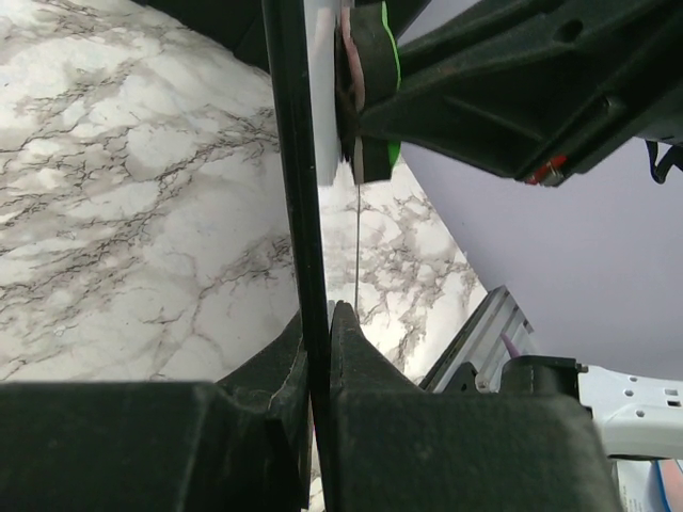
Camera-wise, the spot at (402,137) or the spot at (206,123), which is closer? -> spot at (402,137)
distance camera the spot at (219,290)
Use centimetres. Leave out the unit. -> 34.9
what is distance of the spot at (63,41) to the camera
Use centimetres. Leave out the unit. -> 34.9
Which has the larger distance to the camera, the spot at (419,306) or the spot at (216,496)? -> spot at (419,306)
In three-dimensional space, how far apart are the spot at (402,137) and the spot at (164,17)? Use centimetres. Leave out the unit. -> 40.1
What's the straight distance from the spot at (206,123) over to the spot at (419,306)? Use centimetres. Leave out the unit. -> 32.4
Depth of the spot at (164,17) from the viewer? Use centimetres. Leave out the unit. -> 44.0
